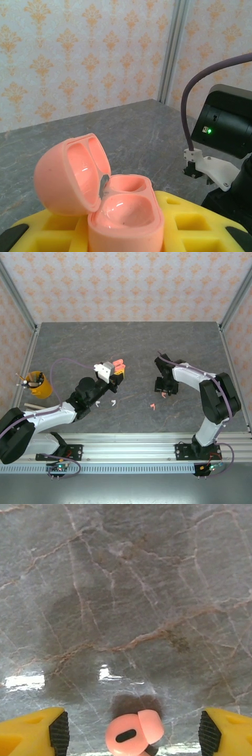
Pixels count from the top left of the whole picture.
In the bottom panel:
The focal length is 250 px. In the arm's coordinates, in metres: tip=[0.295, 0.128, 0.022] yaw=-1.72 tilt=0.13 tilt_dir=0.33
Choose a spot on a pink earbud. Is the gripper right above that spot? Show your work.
Pink earbud: at (133, 734)
Going straight down, the gripper lands at: (134, 715)
Offset right in the image ≈ 0.000 m
Offset up in the image ≈ -0.006 m
Image right, in the arm's axes = (cos(yaw), sin(yaw)) = (cos(-1.72), sin(-1.72)) = (-0.149, -0.989)
Image up, in the arm's axes = (-sin(yaw), cos(yaw)) = (0.989, -0.149)
Move = offset right × image right + offset up × image up = 0.000 × (-0.149, -0.989) + (-0.006) × (0.989, -0.149) = (-0.006, 0.001) m
Target = tip + move = (0.295, 0.128) + (-0.006, 0.001) = (0.289, 0.129) m
Length of the move = √((-0.006)² + 0.001²) = 0.006 m
Lined up (within 0.02 m)? 0.006 < 0.02, so yes
